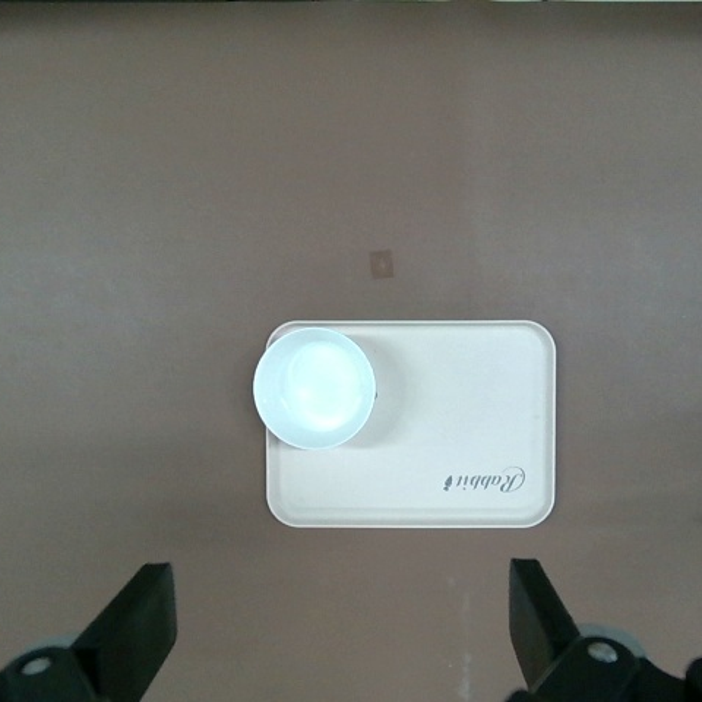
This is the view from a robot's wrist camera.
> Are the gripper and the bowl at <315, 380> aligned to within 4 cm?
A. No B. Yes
A
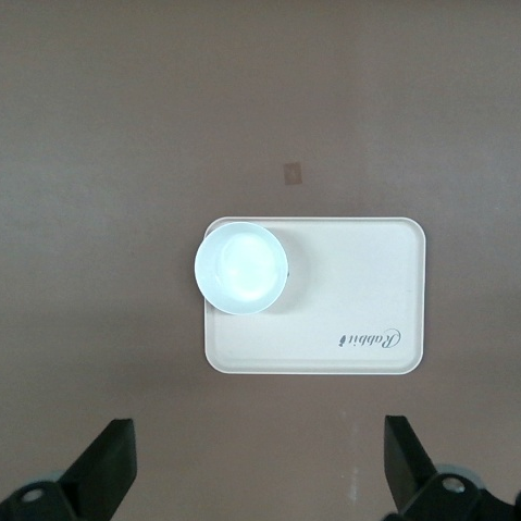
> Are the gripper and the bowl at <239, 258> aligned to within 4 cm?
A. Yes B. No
B
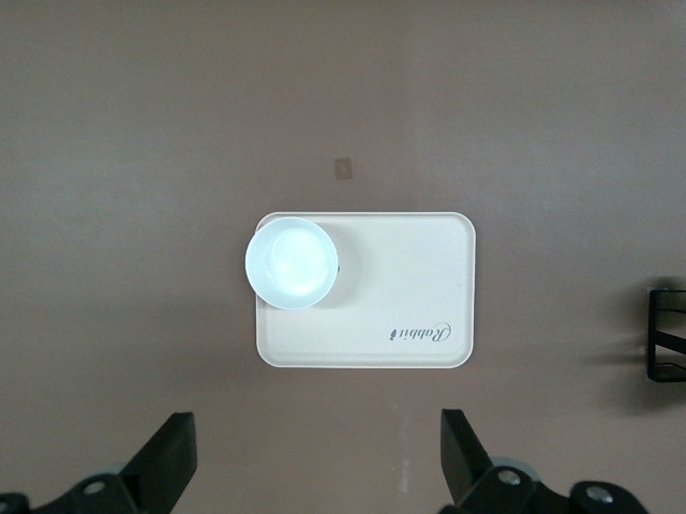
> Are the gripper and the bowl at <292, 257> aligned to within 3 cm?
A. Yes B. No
B
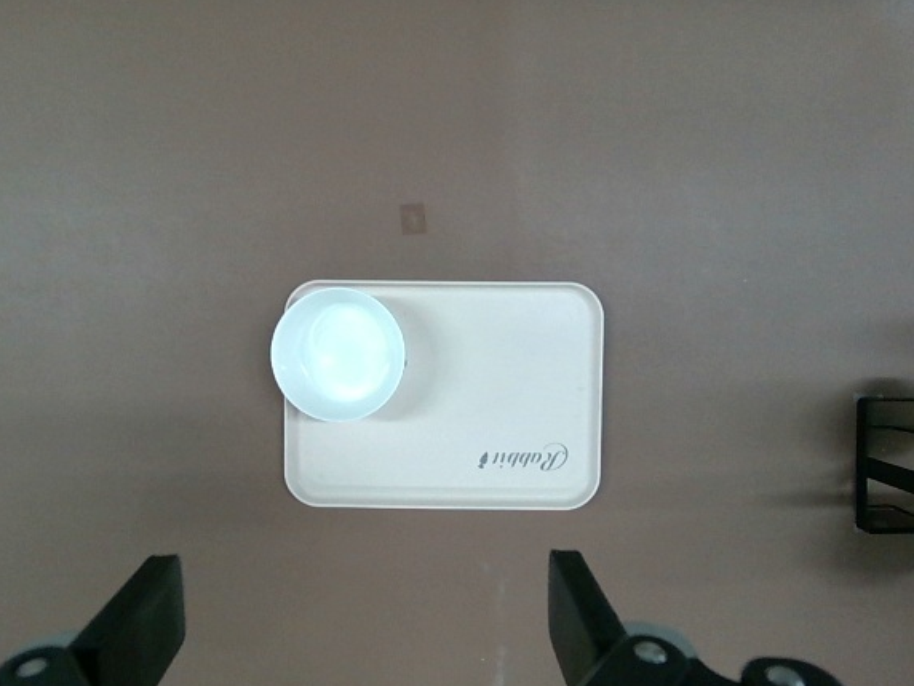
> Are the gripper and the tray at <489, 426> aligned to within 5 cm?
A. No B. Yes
A
